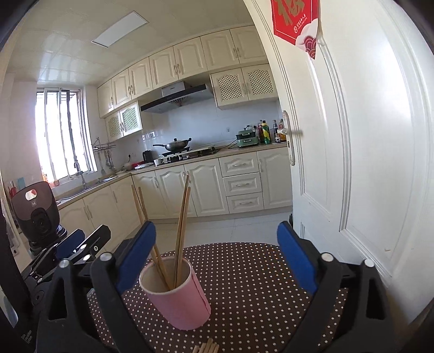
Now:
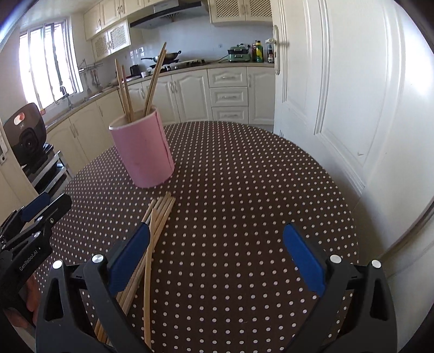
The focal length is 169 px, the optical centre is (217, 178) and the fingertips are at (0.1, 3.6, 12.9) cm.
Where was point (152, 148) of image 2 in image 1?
[190, 308]
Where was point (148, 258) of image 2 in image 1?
out of view
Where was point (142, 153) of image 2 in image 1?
[180, 311]
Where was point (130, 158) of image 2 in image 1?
[169, 313]
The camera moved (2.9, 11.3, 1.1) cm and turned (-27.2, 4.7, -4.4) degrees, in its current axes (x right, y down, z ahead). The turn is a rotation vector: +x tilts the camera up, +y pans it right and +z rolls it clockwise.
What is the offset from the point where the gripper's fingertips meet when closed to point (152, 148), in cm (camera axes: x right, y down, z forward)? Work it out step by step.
In image 1: (190, 308)
Lens distortion: too large to triangulate
Estimated depth ≈ 22.3 cm
Right of the camera ≈ -9.2 cm
Down from the camera ≈ -4.2 cm
Offset = (right, down, depth) - fingertips = (-9.2, -4.2, 22.3) - (0.1, 3.6, 12.9) = (-9.3, -7.8, 9.4) cm
Would the fingertips close on that exact spot? no
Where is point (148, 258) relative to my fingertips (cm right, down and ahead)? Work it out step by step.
In image 1: out of view, so can't triangulate
Estimated depth ≈ 15.7 cm
Right of the camera ≈ -7.5 cm
Down from the camera ≈ 8.7 cm
Offset = (right, down, depth) - fingertips = (-7.5, 8.7, 15.7) - (0.1, 3.6, 12.9) = (-7.6, 5.1, 2.8) cm
Would the fingertips close on that exact spot? no
